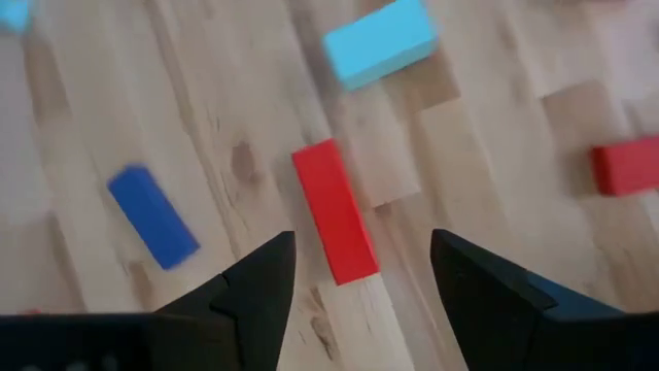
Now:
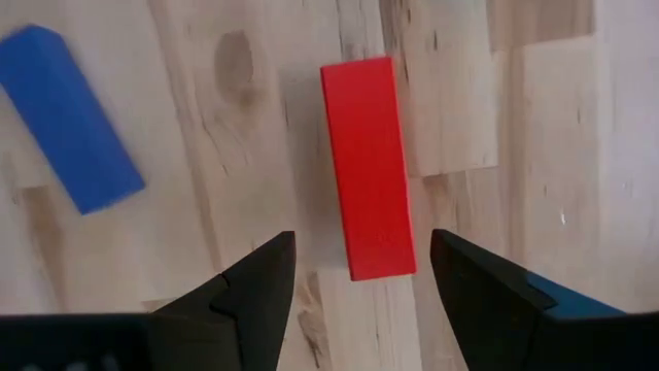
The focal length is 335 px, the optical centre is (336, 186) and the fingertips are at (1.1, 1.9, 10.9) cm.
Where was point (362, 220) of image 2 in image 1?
[334, 241]
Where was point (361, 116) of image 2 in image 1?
[320, 177]
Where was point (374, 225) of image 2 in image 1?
[342, 244]
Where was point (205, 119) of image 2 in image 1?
[231, 199]
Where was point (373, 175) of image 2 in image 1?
[335, 212]
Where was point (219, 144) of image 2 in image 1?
[241, 212]
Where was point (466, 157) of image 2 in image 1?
[399, 189]
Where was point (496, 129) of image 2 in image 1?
[414, 167]
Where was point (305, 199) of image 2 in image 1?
[299, 237]
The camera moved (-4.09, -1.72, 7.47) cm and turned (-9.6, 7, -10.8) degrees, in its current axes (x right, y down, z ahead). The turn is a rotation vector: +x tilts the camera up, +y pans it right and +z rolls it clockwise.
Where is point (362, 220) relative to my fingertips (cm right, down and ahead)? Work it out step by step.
Same point in image 1: (334, 241)
Lens distortion: small
Corrected for the turn = (334, 241) rotated by (9.6, -7, 10.8) degrees = (288, 180)
Shift in x = 288 - 362 = -74 px
Pixels from centre = 288 - 336 = -48 px
Depth = (focal length * move right - pixels from centre * move ahead) / shift = (335 * (-4.09) - (-48) * 7.47) / (-74) = (-1370.15 - (-358.56)) / (-74) = -1011.59 / (-74) = 13.7 cm
Right of the camera = (x - centre x) * depth / focal length = (362 - 336) * 13.7 / 335 = 1.1 cm
Down from the camera = (y - centre y) * depth / focal length = (220 - 186) * 13.7 / 335 = 1.4 cm
From the fingertips = (right, down, depth) - fingertips = (1.1, 1.4, 13.7) - (1.1, 1.9, 10.9) = (0.0, -0.5, 2.8) cm
If I closed now, would that point be between the fingertips? no
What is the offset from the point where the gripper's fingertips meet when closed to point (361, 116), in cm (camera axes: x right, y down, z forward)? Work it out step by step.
Same point in image 1: (320, 177)
Lens distortion: small
Corrected for the turn = (320, 177) rotated by (9.6, -7, 10.8) degrees = (285, 113)
Shift in x = 285 - 361 = -76 px
Pixels from centre = 285 - 336 = -51 px
Depth = (focal length * move right - pixels from centre * move ahead) / shift = (335 * (-4.09) - (-51) * 7.47) / (-76) = (-1370.15 - (-380.97)) / (-76) = -989.18 / (-76) = 13.0 cm
Right of the camera = (x - centre x) * depth / focal length = (361 - 336) * 13.0 / 335 = 1.0 cm
Down from the camera = (y - centre y) * depth / focal length = (116 - 186) * 13.0 / 335 = -2.7 cm
From the fingertips = (right, down, depth) - fingertips = (1.0, -2.7, 13.0) - (1.1, 1.9, 10.9) = (-0.1, -4.6, 2.1) cm
If I closed now, would that point be between the fingertips? no
